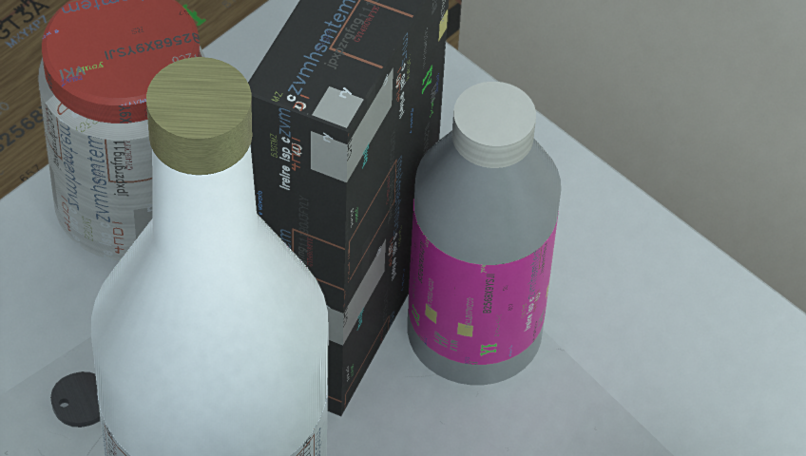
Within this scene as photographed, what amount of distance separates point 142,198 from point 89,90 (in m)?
0.061

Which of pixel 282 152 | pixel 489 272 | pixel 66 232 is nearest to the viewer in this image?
pixel 282 152

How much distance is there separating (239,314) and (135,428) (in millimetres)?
62

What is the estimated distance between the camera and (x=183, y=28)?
1038 millimetres

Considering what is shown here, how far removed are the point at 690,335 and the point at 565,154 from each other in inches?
4.06

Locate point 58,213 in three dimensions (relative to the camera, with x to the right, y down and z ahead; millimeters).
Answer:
(-141, -6, 1099)

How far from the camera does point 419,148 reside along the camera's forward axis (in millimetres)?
1022

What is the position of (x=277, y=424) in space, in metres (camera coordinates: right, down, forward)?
(-0.040, 0.062, 0.854)

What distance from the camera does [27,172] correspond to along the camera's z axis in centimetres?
227.6

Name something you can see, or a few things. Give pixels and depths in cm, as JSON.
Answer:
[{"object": "jar", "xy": [106, 112], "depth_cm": 102.1}, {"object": "bottle", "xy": [208, 296], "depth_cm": 81.6}]

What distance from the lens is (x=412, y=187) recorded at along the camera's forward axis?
40.73 inches

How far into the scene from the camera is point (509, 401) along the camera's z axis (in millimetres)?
1068

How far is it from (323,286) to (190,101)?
9.25 inches

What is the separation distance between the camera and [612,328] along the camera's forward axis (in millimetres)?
1090

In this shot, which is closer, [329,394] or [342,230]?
[342,230]

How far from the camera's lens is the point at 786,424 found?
106.6 centimetres

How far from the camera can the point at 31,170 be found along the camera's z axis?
2277mm

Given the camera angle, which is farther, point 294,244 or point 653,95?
point 653,95
